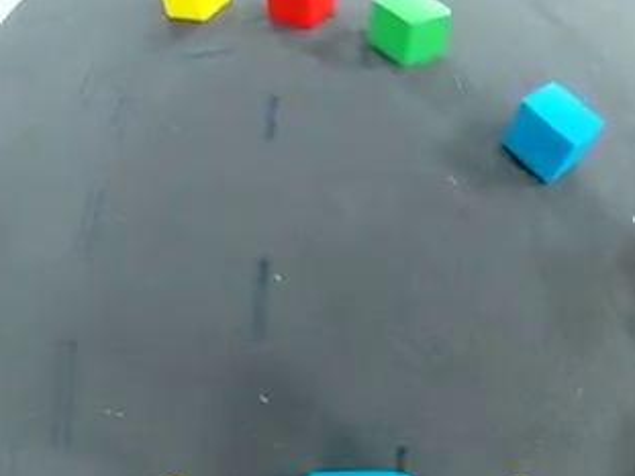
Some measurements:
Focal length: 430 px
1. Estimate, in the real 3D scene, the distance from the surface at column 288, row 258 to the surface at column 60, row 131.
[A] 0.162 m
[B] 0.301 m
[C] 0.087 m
[A]
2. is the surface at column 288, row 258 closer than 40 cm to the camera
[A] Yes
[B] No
[A]
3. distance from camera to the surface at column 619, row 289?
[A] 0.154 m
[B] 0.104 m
[A]
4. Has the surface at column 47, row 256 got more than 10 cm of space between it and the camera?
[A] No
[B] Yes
[B]
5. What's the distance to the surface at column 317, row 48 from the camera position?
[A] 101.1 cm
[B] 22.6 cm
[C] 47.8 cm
[B]
